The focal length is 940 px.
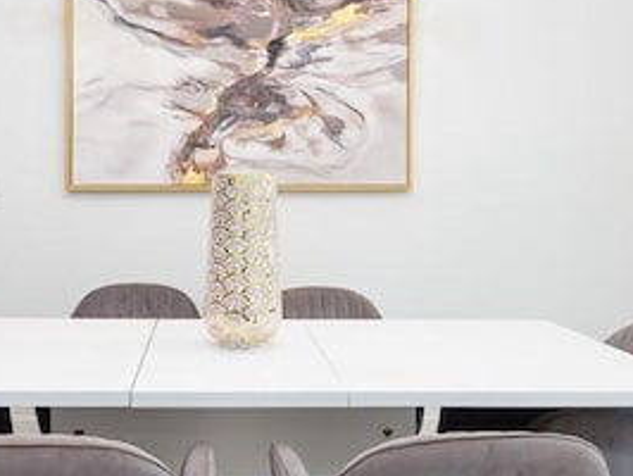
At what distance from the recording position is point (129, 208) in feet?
13.2

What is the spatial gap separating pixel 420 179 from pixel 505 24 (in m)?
0.78

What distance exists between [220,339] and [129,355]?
0.23 m

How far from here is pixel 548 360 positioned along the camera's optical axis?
7.30ft

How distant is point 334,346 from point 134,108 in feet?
6.45

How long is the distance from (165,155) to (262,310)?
6.22 ft

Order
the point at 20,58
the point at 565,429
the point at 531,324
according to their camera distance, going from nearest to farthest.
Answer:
the point at 565,429
the point at 531,324
the point at 20,58

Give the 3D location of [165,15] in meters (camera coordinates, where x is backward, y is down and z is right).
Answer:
(-3.93, -0.96, -0.65)

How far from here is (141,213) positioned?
4016 millimetres

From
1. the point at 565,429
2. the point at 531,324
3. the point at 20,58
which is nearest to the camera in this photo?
the point at 565,429

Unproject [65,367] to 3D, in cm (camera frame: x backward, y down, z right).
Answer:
(-196, 27, -53)

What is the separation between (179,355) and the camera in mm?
2164

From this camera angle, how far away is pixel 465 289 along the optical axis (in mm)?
4221

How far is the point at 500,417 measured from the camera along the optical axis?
2.40m

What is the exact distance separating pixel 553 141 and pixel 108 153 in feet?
6.41

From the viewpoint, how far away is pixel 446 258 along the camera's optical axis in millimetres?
4200

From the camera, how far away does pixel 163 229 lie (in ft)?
13.2

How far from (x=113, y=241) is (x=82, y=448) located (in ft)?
9.00

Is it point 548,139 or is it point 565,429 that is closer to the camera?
point 565,429

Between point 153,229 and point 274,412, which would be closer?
point 274,412

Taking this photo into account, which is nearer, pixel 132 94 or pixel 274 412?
pixel 274 412

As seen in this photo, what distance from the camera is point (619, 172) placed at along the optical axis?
4.27m

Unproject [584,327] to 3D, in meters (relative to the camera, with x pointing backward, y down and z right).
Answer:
(-4.27, 0.38, 1.16)
